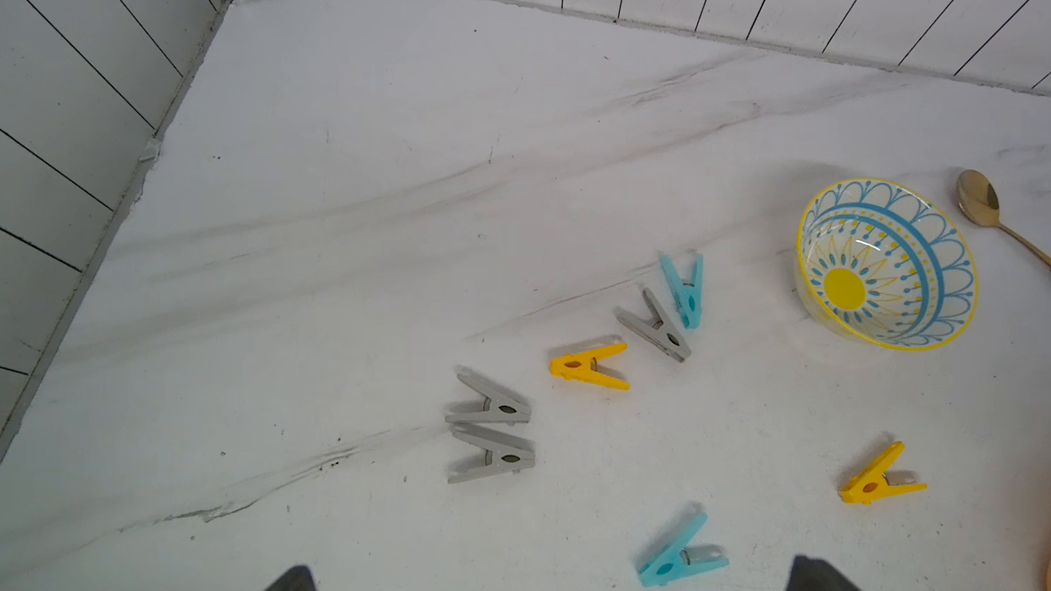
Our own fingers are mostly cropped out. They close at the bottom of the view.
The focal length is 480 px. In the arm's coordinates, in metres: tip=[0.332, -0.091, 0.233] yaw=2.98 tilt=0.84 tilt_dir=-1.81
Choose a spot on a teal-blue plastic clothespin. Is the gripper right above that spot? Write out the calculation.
Teal-blue plastic clothespin: at (670, 565)
Spot straight below the gripper: (511, 530)
Offset right in the image ≈ 0.097 m
Offset up in the image ≈ -0.019 m
Image right, in the arm's axes = (cos(yaw), sin(yaw)) = (cos(2.98), sin(2.98)) = (-0.987, 0.161)
Image up, in the arm's axes = (-sin(yaw), cos(yaw)) = (-0.161, -0.987)
Move = offset right * image right + offset up * image up = 0.097 * (-0.987, 0.161) + (-0.019) * (-0.161, -0.987) = (-0.093, 0.034) m
Target = tip + move = (0.332, -0.091) + (-0.093, 0.034) = (0.239, -0.057) m
Length of the move = sqrt((-0.093)^2 + 0.034^2) = 0.099 m
Lined up (within 0.02 m)? 0.099 >= 0.02, so no
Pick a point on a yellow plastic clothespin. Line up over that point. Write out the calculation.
Yellow plastic clothespin: at (873, 484)
Spot straight below the gripper: (511, 530)
Offset right in the image ≈ 0.239 m
Offset up in the image ≈ 0.026 m
Image right, in the arm's axes = (cos(yaw), sin(yaw)) = (cos(2.98), sin(2.98)) = (-0.987, 0.161)
Image up, in the arm's axes = (-sin(yaw), cos(yaw)) = (-0.161, -0.987)
Move = offset right * image right + offset up * image up = 0.239 * (-0.987, 0.161) + 0.026 * (-0.161, -0.987) = (-0.240, 0.013) m
Target = tip + move = (0.332, -0.091) + (-0.240, 0.013) = (0.092, -0.078) m
Length of the move = sqrt((-0.240)^2 + 0.013^2) = 0.240 m
Lined up to begin with (within 0.02 m)? 0.240 >= 0.02, so no
